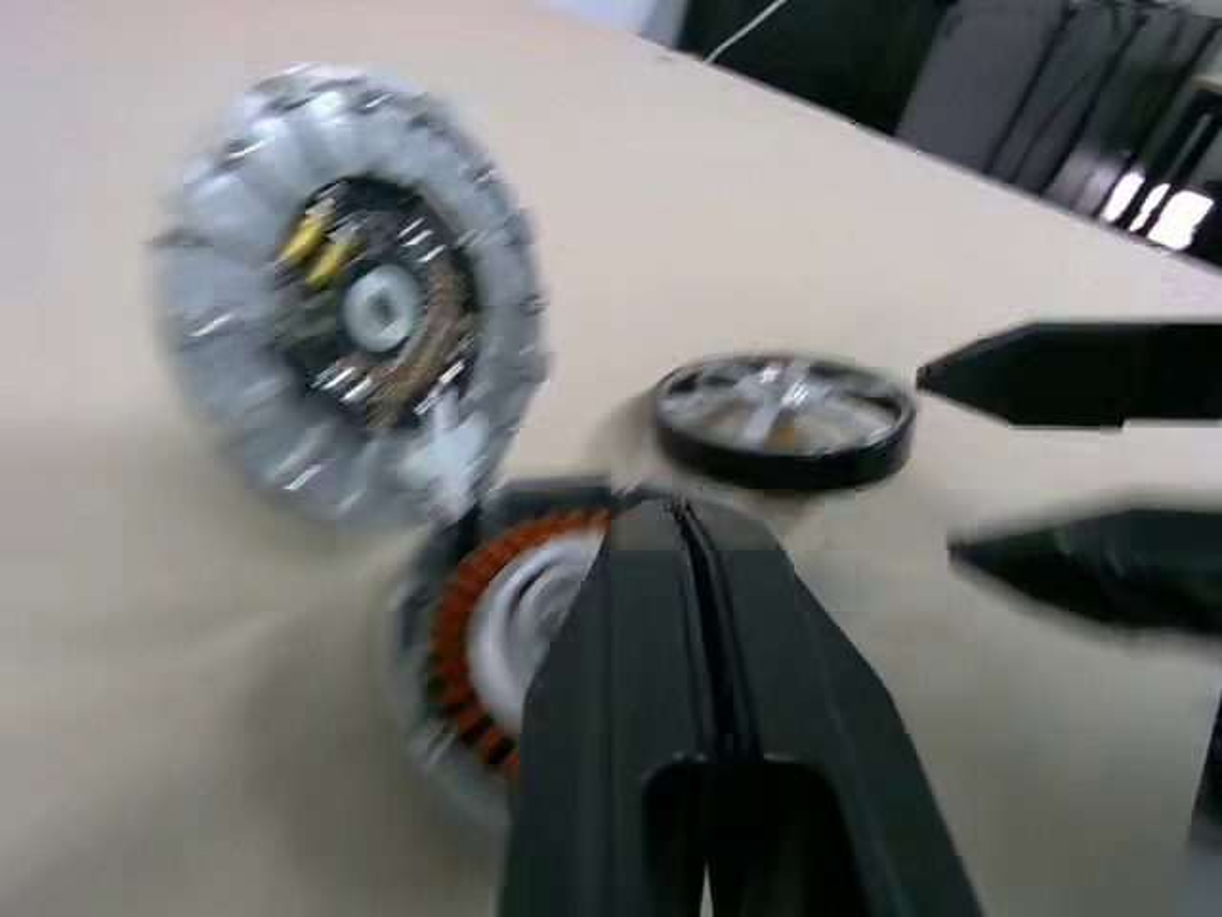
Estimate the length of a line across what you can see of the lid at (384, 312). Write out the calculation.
True size ≈ 8.7 cm
Edge pixels: (172, 204), (534, 389)
Size in the image = √((534 - 172)² + (389 - 204)²) = 407 px
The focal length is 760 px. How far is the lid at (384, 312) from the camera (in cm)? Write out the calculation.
Distance = focal length · true size / size in the image = 760 · 8.7 / 407 = 16.2 cm
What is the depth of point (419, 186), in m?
0.163
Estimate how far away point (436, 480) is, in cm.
16.5
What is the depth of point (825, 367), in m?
0.252
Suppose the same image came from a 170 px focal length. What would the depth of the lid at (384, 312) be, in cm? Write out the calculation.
Distance = focal length · true size / size in the image = 170 · 8.7 / 407 = 3.6 cm
